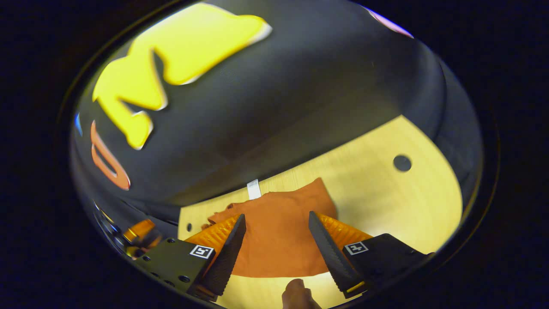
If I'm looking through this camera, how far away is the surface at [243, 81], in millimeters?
Roughly 184 millimeters from the viewpoint.
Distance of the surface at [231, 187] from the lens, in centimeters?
47.9 centimeters or so.
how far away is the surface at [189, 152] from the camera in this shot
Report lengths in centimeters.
Somewhere near 27.4 centimeters.
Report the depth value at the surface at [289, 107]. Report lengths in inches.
It's about 9.6 inches away.
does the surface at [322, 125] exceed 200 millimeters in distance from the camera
Yes
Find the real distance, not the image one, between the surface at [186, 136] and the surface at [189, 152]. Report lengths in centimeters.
Just about 5.3 centimeters.
